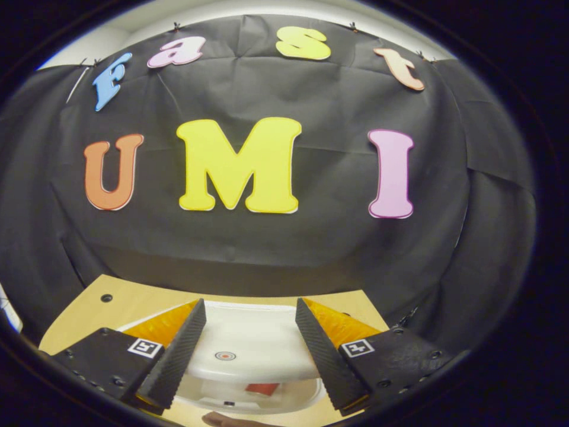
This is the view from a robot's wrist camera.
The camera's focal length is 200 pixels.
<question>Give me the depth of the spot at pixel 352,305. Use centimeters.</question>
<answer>Roughly 59.4 centimeters</answer>
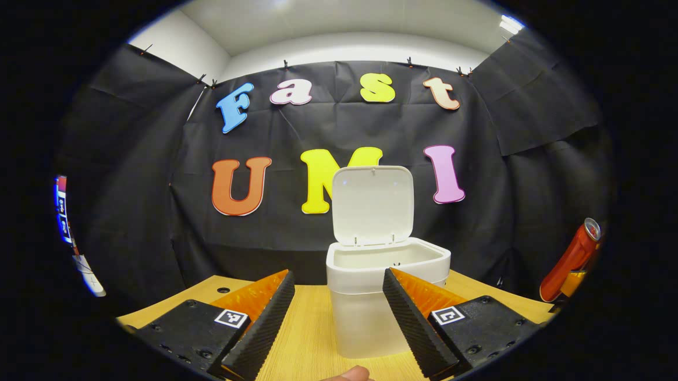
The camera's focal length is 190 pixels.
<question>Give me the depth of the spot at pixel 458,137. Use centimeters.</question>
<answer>Roughly 72.2 centimeters</answer>
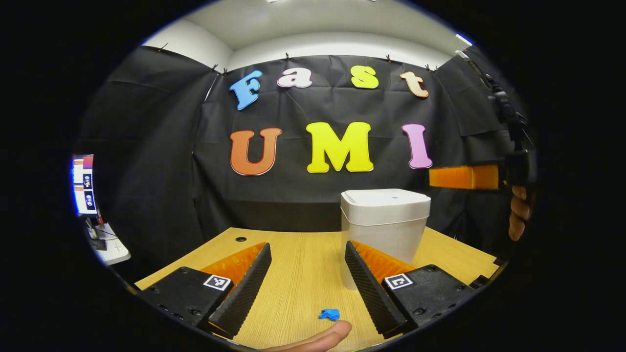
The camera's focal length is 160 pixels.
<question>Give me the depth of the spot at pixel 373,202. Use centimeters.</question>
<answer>Roughly 27.0 centimeters</answer>
